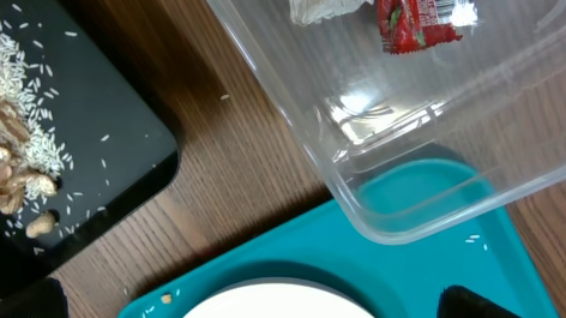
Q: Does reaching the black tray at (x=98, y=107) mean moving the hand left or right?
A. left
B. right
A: A
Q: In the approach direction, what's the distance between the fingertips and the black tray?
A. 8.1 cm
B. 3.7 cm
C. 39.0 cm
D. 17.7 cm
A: D
